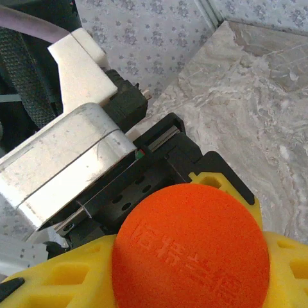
**Looking at this photo, what's the depth of the cap near [191, 247]?
A: 2 in
B: 1 in
C: 3 in**
C

